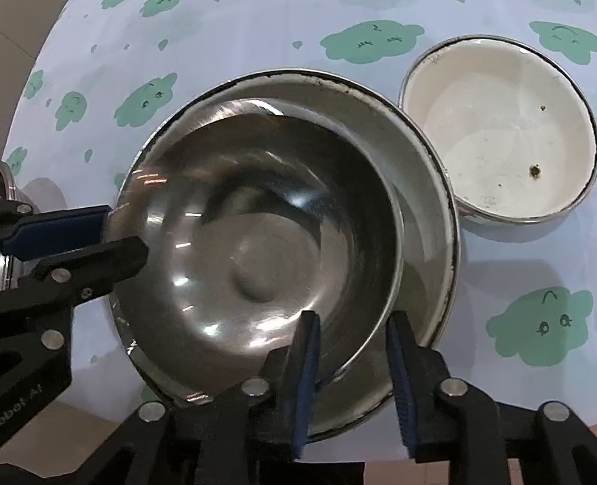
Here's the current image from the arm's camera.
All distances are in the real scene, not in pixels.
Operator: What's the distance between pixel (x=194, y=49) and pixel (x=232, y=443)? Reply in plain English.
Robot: The 3D distance between pixel (x=194, y=49) and pixel (x=232, y=443) comes to 28.4 cm.
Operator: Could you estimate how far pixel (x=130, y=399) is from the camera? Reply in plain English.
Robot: The distance from the camera to pixel (x=130, y=399) is 20.2 cm.
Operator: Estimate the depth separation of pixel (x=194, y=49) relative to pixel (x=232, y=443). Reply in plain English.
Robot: Behind pixel (x=232, y=443), at a greater camera distance, sits pixel (x=194, y=49), by 18.7 cm.
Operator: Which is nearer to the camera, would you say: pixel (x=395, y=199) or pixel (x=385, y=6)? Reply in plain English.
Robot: Looking at pixel (x=395, y=199) and pixel (x=385, y=6), what sits nearer the lens is pixel (x=395, y=199).
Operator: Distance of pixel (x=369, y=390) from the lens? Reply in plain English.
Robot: From the lens, pixel (x=369, y=390) is about 11.3 cm away.
